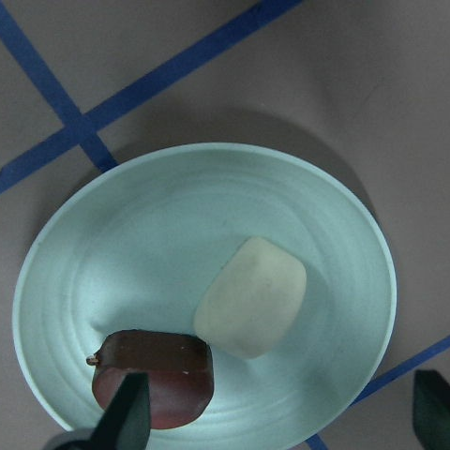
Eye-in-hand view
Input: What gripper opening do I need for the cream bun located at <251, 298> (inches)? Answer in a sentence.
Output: The physical width of the cream bun located at <251, 298> comes out to 2 inches.
